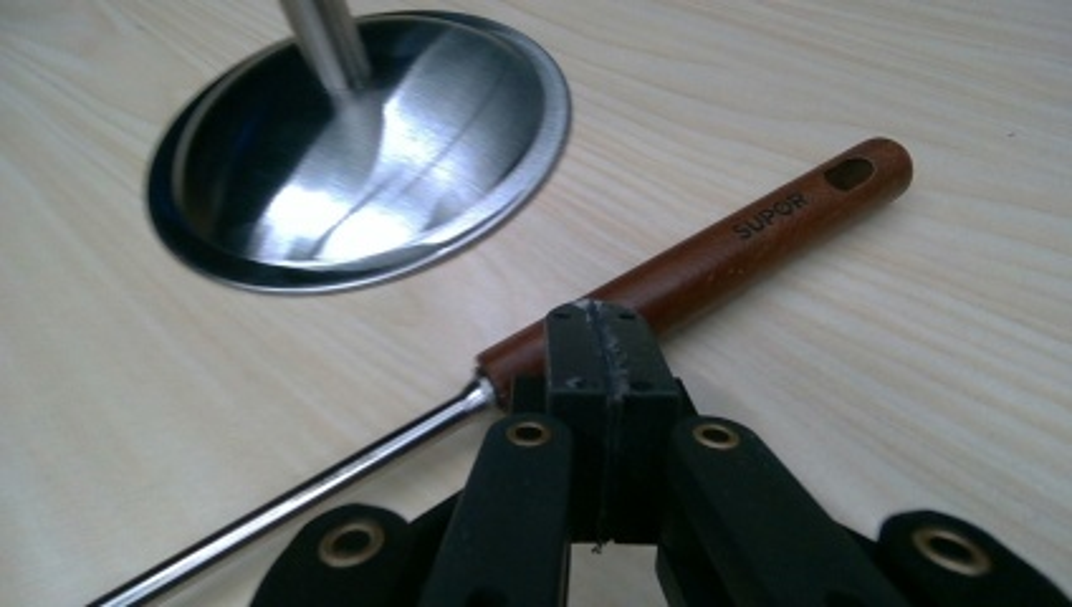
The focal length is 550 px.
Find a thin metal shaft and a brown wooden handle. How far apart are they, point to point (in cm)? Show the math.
Thin metal shaft: pixel (337, 69), depth ≈ 17.1 cm
Brown wooden handle: pixel (699, 271), depth ≈ 12.0 cm
Offset in the image plane ≈ 11.8 cm
Depth offset = 17.1 − 12.0 = 5.1 cm
Straight-line distance = √(offset in the image plane² + depth offset²) = √(11.8² + 5.1²) = 12.9 cm
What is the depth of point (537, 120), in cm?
18.4
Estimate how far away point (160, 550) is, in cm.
12.1
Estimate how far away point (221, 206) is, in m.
0.18
